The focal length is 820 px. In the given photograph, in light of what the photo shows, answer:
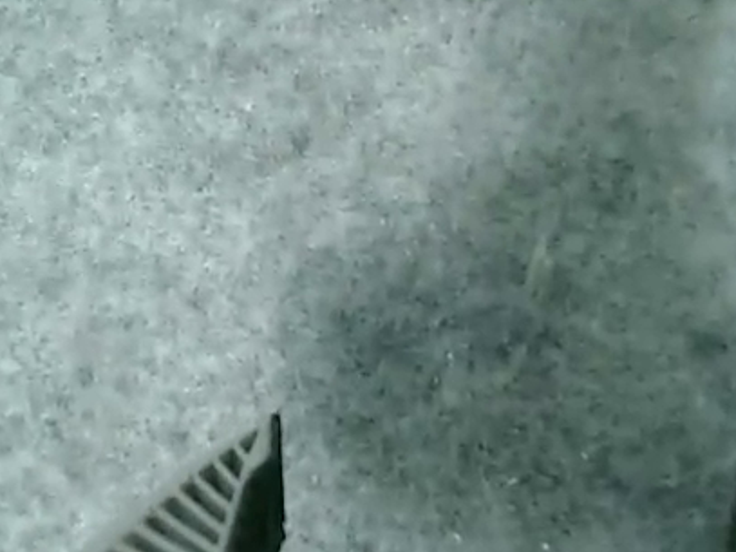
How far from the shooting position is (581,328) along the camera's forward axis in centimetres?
14.9

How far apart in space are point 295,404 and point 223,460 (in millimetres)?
43

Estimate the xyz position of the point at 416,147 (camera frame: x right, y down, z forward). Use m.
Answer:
(0.009, -0.024, 0.152)

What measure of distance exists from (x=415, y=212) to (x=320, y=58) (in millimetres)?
34

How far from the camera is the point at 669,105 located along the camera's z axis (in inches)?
5.76

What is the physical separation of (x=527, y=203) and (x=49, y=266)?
0.093 m

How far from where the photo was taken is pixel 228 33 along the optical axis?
15.5 centimetres

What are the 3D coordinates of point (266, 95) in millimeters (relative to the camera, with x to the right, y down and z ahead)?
(-19, -34, 155)

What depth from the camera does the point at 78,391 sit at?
161mm

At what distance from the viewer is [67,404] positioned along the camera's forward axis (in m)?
0.162

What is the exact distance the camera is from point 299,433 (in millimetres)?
156

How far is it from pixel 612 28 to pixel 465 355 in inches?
2.51

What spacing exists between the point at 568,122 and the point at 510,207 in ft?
0.059

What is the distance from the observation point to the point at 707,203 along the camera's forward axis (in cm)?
14.6

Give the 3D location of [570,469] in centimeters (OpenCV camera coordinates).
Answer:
(3.7, 3.6, 15.1)

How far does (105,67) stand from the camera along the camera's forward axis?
0.521 ft

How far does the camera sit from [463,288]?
0.497 ft

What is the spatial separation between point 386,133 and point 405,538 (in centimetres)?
7.6
